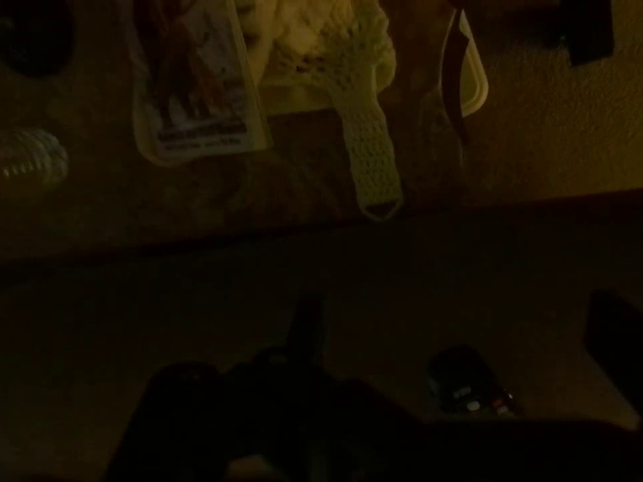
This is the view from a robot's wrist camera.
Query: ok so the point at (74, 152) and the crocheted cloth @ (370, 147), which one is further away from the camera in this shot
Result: The point at (74, 152)
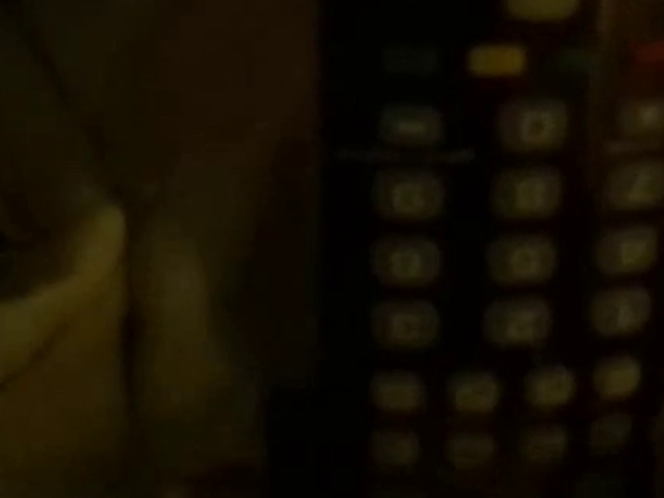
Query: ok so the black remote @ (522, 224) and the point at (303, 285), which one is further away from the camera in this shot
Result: The point at (303, 285)
